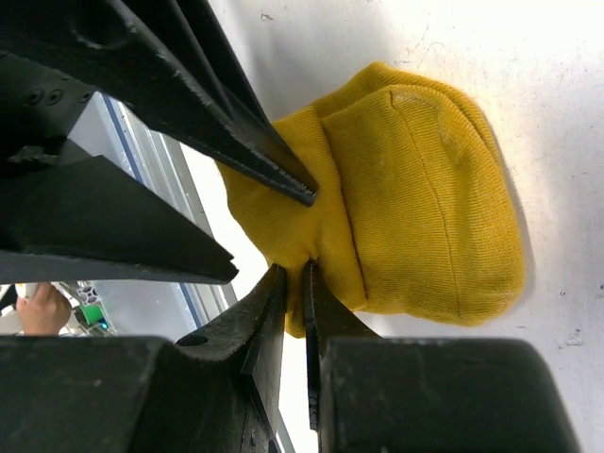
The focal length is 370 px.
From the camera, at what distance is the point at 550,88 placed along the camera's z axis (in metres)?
0.088

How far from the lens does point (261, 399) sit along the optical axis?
0.262 ft

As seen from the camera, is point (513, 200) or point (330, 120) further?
point (330, 120)

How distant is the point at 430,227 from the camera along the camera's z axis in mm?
119

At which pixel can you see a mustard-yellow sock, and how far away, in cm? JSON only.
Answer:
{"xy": [415, 198], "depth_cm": 11.9}

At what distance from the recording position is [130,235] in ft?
0.381

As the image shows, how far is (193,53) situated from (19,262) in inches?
2.76

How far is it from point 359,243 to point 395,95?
0.055 m

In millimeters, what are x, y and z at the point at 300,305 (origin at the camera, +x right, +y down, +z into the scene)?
(-3, 30, 140)

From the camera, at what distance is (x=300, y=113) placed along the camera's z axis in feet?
0.432

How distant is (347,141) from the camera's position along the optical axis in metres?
0.128

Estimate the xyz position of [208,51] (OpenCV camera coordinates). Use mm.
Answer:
(-32, -55, 116)

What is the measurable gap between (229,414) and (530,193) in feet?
0.301

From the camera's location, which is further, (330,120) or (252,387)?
(330,120)

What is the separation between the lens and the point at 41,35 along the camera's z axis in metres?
0.061

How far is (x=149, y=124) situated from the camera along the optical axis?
0.280 ft

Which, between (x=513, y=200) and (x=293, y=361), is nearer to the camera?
(x=513, y=200)

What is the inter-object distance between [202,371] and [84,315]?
2.802 ft
